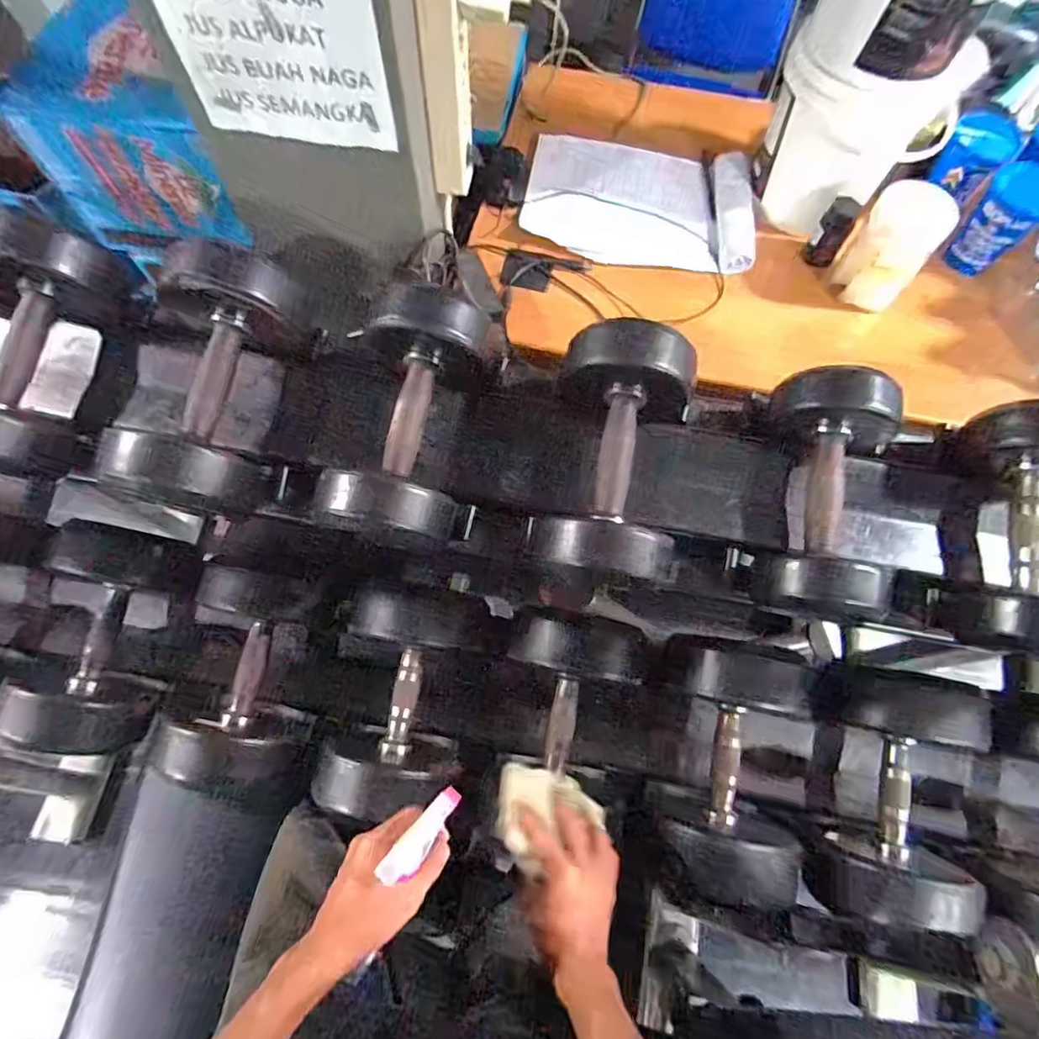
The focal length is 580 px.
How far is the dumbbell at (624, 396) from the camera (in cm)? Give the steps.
Endpoints: (626, 318), (591, 589)
Real span ≈ 26.9 cm
Span in pixels = √((626 - 591)² + (589 - 318)²) = 273 px
Distance from the camera = focal length × real span / span in pixels = 580 × 26.9 / 273 = 57.2 cm
